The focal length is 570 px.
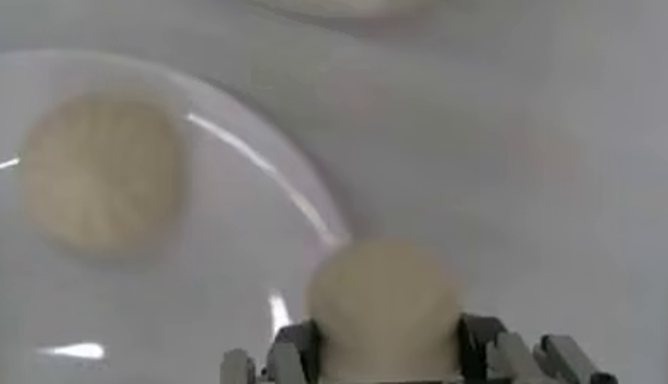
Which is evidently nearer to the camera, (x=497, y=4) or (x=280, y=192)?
(x=280, y=192)

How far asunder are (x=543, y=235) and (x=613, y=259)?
2.31 inches

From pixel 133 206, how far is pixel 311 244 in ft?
0.33

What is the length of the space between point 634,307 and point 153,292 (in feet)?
1.05

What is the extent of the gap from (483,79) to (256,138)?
0.16 metres

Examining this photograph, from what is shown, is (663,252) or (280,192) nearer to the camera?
(280,192)

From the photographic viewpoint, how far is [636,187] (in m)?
0.39

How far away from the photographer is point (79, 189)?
0.990 ft

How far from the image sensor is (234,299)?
320mm

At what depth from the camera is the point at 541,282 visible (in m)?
0.37

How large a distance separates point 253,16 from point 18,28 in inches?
4.90

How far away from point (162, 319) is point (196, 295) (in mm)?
22

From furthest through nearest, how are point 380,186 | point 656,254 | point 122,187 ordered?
point 656,254 > point 380,186 > point 122,187

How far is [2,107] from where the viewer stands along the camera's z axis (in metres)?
0.29

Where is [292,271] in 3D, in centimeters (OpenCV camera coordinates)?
(-2.3, 4.6, 32.6)

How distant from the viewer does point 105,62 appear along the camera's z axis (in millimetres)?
299

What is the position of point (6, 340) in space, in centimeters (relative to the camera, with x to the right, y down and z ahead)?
(-16.7, 7.6, 29.3)

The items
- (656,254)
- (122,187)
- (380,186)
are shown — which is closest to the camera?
(122,187)

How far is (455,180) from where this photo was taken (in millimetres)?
360

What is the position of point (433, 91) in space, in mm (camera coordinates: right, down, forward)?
(64, -64, 361)

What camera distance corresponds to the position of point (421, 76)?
0.36 metres

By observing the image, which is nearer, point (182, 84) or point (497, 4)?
point (182, 84)

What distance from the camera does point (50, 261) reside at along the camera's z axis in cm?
29.9
